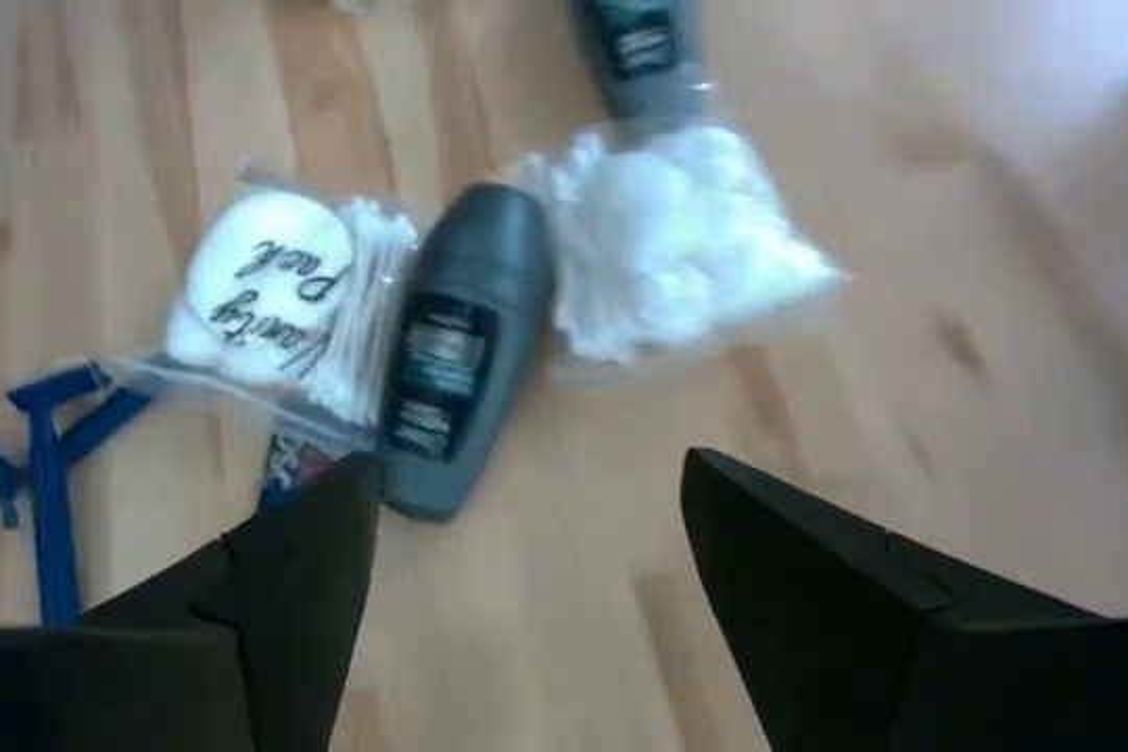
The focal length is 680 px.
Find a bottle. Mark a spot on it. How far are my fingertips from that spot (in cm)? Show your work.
Where the fingertips would meet: pixel (546, 488), depth ≈ 10.9 cm
Bottle: pixel (481, 283), depth ≈ 21.7 cm
Ahead = object depth − fingertip depth = 21.7 − 10.9 = 10.8 cm
Right of the fingertips ≈ -1.0 cm
Down from the fingertips ≈ -4.7 cm
Straight-line distance = √(ahead² + right² + down²) = √(10.8² + (-1.0)² + (-4.7)²) = 11.8 cm
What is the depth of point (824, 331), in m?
0.23
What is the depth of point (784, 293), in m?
0.20
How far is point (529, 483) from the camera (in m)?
0.23
